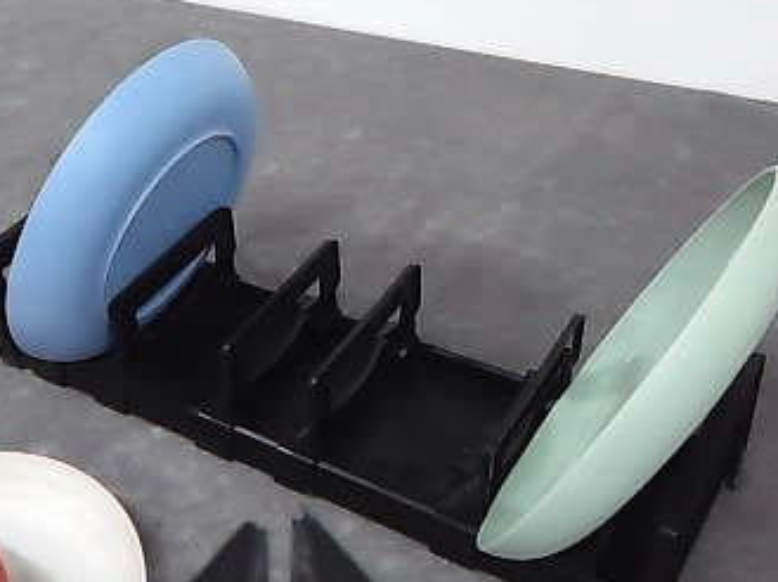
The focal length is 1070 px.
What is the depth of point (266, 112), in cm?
86.2
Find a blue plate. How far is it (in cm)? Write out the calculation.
Pixel: (164, 150)
Opposite edges: (9, 331), (243, 67)
Apparent size = sqrt((243 - 9)^2 + (331 - 67)^2) = 353 px
True size: about 18.6 cm
Depth = focal length * true size / apparent size = 1070 * 18.6 / 353 = 56.4 cm
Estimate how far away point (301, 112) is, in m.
0.856
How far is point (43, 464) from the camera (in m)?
0.554
